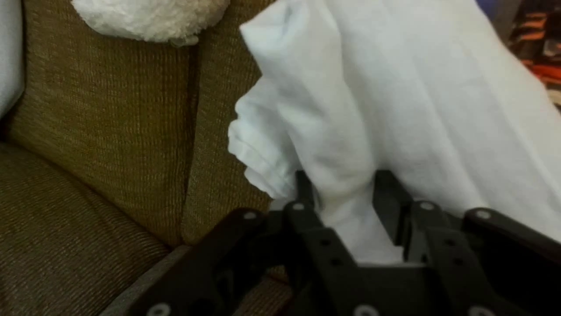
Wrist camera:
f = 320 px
Would the towel seen at 420,110 be more than 20 centimeters from the camera in this shot? Return a boolean.
Answer: False
how about pixel 351,296, is it farther than 4.7 centimeters from the camera
Return a boolean.
Answer: True
In this image, which is closer: pixel 31,235 or pixel 311,151? Reply in plain English.
Answer: In this photo, of pixel 31,235 and pixel 311,151, the one closer to the camera is pixel 311,151.
Compare the depth of pixel 495,88 and pixel 160,240. Which is farther? Reply in plain English.
Answer: Comparing how far pixel 495,88 and pixel 160,240 are from the camera, the farther is pixel 160,240.
Which has the larger depth value, pixel 497,217 or pixel 101,300? Reply in plain English.
Answer: Of pixel 497,217 and pixel 101,300, the one sitting further away is pixel 101,300.
Distance of the towel seen at 420,110 relative to pixel 101,300? Reply in plain English.
Answer: The vector from pixel 101,300 to the towel seen at 420,110 has a length of 28.3 centimeters.
